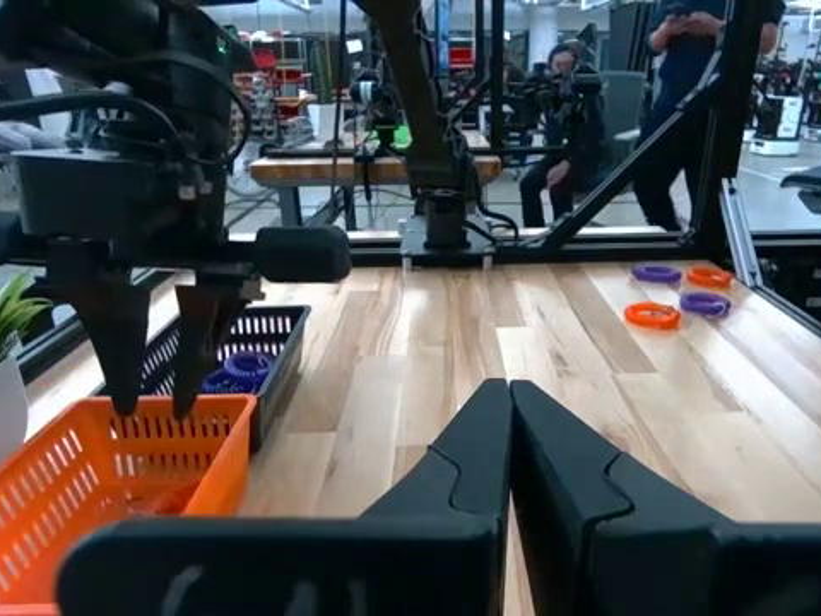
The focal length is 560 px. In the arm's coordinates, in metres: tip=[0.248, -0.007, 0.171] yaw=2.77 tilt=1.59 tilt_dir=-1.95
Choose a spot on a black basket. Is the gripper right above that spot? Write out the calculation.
Black basket: pixel (269, 325)
Where the gripper would land: below the image
Error right in the image ≈ -0.186 m
Error up in the image ≈ 0.358 m
Image right, in the arm's axes = (cos(yaw), sin(yaw)) = (cos(2.77), sin(2.77)) = (-0.932, 0.363)
Image up, in the arm's axes = (-sin(yaw), cos(yaw)) = (-0.363, -0.932)
Move = error right × image right + error up × image up = -0.186 × (-0.932, 0.363) + 0.358 × (-0.363, -0.932) = (0.043, -0.401) m
Goal = tip + move = (0.248, -0.007) + (0.043, -0.401) = (0.291, -0.408) m
Distance to move = √(0.043² + (-0.401)²) = 0.403 m
Lined up (within 0.02 m)? 0.403 ≥ 0.02, so no
